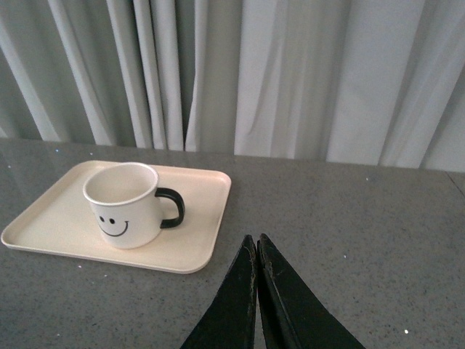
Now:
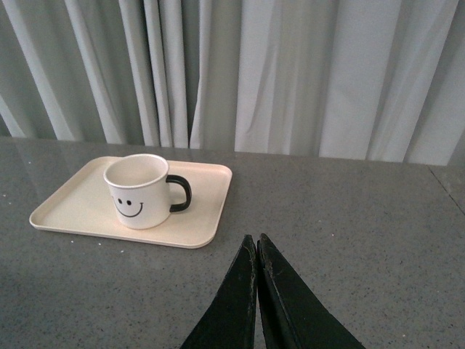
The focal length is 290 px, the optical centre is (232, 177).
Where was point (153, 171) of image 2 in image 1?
[140, 184]
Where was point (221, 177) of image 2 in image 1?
[219, 185]
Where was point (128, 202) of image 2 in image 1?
[112, 220]
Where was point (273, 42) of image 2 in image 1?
[278, 34]
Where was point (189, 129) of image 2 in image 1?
[185, 130]
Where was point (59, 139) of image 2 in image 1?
[43, 139]
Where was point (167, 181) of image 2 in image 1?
[156, 195]
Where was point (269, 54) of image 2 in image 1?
[273, 48]
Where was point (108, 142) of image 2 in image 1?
[97, 143]
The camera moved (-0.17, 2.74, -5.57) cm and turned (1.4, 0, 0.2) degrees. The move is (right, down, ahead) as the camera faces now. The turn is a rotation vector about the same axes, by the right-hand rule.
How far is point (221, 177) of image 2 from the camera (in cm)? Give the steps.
In image 1: (219, 185)
Lens distortion: small
With the camera's turn undone = (219, 185) rotated by (-1.4, 0, -0.2) degrees = (219, 192)
Parallax in y = 192 - 177 = 15 px
Pixels from centre = 192 - 177 = 15 px
Depth = (focal length * move down - pixels from centre * move ahead) / parallax = (290 * 2.74 - 15 * (-5.57)) / 15 = (794.6 - (-83.55)) / 15 = 878.15 / 15 = 58.5 cm
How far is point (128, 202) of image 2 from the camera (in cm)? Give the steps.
In image 1: (112, 220)
Lens distortion: small
With the camera's turn undone = (112, 220) rotated by (-1.4, 0, -0.2) degrees = (112, 228)
Parallax in y = 228 - 202 = 26 px
Pixels from centre = 228 - 177 = 51 px
Depth = (focal length * move down - pixels from centre * move ahead) / parallax = (290 * 2.74 - 51 * (-5.57)) / 26 = (794.6 - (-284.07)) / 26 = 1078.67 / 26 = 41.5 cm
